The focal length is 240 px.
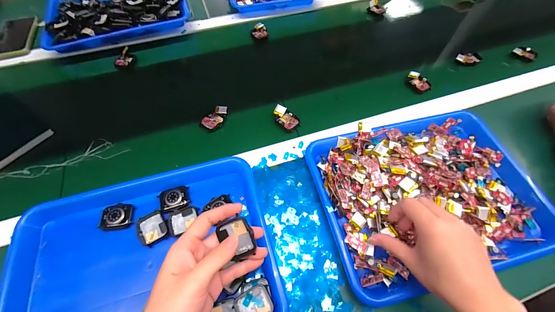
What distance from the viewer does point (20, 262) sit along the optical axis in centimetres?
31.4

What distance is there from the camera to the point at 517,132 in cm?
47.9

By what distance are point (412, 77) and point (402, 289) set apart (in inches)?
16.62

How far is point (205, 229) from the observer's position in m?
0.257

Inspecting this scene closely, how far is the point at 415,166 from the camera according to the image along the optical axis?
357mm

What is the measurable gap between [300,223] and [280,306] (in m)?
0.112

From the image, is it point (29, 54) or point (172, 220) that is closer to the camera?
point (172, 220)

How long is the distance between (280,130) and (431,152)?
253mm

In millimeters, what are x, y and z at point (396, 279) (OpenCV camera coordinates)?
(160, 166, 318)

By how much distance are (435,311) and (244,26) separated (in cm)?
70.0

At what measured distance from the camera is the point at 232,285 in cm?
31.8

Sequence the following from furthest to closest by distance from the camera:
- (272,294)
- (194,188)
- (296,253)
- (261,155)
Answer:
(261,155), (194,188), (296,253), (272,294)

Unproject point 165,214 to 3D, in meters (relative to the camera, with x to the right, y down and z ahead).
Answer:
(-0.167, 0.088, 0.355)

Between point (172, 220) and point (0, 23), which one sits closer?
point (172, 220)

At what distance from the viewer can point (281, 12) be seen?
647 mm

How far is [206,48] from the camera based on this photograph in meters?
0.637

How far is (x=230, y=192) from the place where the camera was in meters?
0.381

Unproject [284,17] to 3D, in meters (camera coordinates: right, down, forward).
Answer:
(0.021, -0.383, 0.657)

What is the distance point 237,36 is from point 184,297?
0.626 metres

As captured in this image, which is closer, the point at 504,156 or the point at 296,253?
the point at 296,253

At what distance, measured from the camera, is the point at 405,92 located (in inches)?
20.12

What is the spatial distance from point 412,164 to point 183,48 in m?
0.591

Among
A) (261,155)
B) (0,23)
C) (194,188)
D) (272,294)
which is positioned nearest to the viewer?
(272,294)
